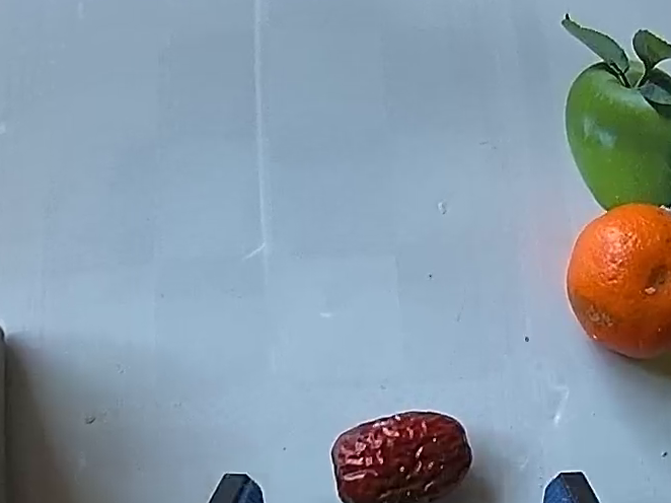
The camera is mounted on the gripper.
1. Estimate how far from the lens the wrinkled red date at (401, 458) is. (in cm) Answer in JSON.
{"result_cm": 12.2}
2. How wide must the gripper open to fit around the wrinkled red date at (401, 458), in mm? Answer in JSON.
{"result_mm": 19}
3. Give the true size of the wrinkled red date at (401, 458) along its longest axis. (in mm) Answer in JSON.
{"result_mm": 28}
